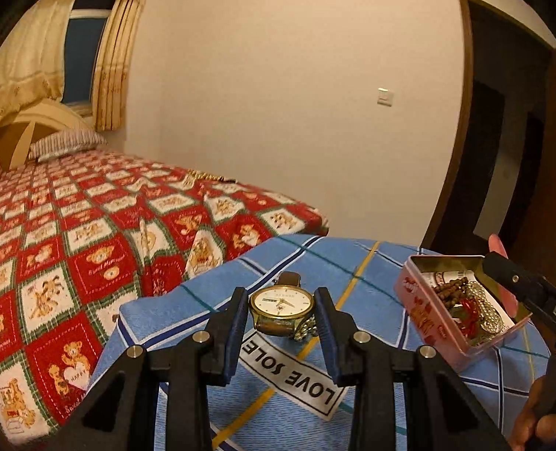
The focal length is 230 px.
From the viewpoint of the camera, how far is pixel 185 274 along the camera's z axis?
242mm

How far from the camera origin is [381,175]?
1190mm

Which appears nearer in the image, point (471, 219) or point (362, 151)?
point (362, 151)

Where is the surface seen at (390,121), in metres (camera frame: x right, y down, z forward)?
(0.620, -0.585, 1.056)

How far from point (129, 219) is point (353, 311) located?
345 millimetres

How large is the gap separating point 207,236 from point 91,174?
2.152ft

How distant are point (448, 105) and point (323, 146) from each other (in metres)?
0.817

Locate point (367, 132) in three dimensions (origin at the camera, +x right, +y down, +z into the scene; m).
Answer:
(0.502, -0.530, 1.143)

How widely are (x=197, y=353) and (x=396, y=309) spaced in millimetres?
236

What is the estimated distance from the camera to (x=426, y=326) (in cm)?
18.4

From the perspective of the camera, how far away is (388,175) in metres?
1.171

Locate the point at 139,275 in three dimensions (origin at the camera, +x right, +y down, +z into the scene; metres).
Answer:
(-0.154, 0.054, 0.214)

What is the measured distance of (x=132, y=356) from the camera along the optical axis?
2.32 inches

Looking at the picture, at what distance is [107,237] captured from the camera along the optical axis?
0.838 feet

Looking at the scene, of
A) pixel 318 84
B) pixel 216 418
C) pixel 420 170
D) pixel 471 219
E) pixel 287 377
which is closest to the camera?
pixel 216 418

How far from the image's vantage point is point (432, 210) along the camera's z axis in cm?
110.4

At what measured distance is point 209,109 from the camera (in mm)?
1553

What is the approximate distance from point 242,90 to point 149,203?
1.353m

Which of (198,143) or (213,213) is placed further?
(198,143)

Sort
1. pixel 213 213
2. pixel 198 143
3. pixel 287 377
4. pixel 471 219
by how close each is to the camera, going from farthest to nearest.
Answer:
pixel 471 219 → pixel 198 143 → pixel 213 213 → pixel 287 377

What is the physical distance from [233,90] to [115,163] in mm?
1036

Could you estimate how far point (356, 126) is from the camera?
3.794ft

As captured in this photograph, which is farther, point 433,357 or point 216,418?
point 216,418
